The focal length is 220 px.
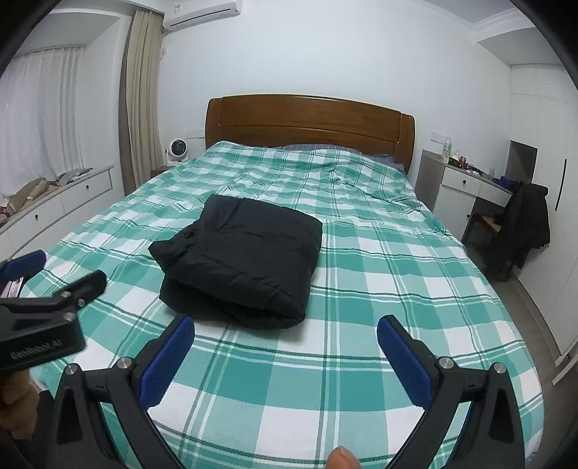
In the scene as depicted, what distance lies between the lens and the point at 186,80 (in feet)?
5.189

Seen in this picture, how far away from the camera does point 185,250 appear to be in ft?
1.011

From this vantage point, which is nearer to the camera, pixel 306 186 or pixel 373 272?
pixel 373 272

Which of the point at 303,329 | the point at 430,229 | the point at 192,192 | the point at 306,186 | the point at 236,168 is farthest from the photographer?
the point at 236,168

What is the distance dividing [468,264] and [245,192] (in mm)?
958

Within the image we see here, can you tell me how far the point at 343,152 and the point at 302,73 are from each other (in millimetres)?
841

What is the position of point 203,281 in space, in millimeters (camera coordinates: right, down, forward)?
(-115, 46, 297)

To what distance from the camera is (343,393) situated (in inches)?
9.87

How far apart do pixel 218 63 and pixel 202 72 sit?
0.182 metres

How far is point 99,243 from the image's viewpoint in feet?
1.831

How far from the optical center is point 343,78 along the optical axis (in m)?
1.383

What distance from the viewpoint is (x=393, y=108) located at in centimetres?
143.2

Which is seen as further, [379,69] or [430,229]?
[379,69]

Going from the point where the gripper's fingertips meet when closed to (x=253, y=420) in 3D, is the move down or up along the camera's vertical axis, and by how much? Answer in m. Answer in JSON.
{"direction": "down", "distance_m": 0.175}

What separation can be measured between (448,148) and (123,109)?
9.985 feet

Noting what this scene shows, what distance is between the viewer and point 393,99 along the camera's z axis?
1385mm

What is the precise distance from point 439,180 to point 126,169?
2880mm

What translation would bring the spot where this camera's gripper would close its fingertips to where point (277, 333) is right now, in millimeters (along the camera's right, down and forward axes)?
(-13, 98, 210)

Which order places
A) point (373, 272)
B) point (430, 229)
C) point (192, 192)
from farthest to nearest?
point (192, 192) → point (430, 229) → point (373, 272)

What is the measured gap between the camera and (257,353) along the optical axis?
30.4 cm

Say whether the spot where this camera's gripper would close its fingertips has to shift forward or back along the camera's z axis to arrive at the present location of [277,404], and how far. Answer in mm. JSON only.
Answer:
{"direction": "forward", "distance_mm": 108}

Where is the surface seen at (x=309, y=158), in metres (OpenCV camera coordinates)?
(0.165, -0.612, 1.402)

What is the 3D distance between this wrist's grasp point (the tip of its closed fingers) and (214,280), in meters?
0.194

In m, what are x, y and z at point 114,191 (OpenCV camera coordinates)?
(-1.681, -0.578, 1.669)

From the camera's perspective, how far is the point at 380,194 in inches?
43.33

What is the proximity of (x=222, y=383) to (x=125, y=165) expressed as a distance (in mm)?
2350

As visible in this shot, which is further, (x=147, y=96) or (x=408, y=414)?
(x=147, y=96)
